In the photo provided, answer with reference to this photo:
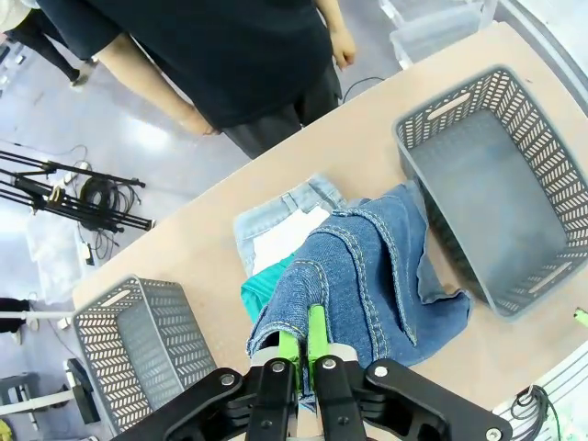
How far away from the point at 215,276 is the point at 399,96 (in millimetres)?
465

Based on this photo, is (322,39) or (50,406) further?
(50,406)

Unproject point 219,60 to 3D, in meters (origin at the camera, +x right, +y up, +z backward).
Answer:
(-0.131, 0.287, -0.534)

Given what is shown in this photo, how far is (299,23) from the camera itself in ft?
1.77

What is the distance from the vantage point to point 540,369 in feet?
1.32

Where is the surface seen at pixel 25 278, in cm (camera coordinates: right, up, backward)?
(-229.5, -49.1, -216.2)

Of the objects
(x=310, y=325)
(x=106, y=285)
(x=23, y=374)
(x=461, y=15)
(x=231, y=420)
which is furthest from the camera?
(x=23, y=374)

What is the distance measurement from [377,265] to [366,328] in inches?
1.82

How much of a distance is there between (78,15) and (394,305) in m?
0.57

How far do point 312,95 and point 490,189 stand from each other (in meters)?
0.48

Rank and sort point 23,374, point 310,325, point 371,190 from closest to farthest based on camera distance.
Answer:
point 310,325 < point 371,190 < point 23,374

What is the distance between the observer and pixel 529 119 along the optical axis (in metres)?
0.39

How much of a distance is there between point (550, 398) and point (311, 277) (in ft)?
2.40

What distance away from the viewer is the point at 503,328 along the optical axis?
43.7 centimetres

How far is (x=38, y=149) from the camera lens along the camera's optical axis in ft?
7.53

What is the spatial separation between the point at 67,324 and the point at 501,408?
7.764 feet

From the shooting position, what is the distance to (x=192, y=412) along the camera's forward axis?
81 millimetres

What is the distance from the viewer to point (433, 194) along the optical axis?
15.12 inches

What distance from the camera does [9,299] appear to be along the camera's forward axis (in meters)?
1.95

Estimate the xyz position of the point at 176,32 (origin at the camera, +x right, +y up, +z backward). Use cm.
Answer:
(-18.6, 30.3, -45.1)

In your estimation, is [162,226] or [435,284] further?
[162,226]

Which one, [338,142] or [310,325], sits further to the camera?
[338,142]

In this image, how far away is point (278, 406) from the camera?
0.271 ft
